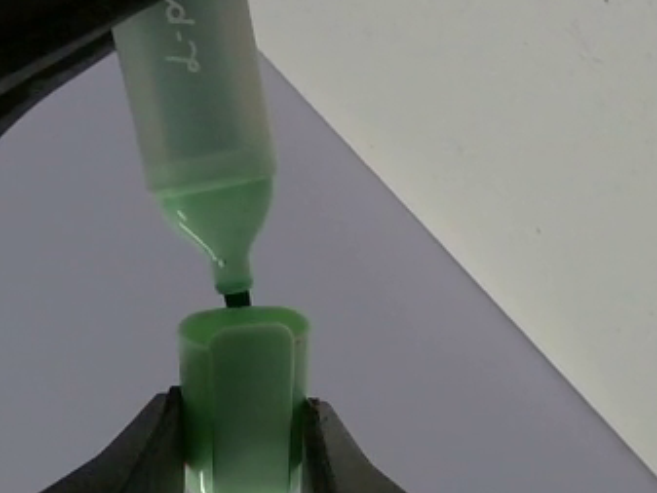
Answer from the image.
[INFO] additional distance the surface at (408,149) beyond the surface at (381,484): 54.0 centimeters
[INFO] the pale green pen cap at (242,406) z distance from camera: 13.4 centimeters
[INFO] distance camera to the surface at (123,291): 67.1 centimeters
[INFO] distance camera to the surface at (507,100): 49.1 centimeters
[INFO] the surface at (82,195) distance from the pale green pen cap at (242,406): 60.4 centimeters
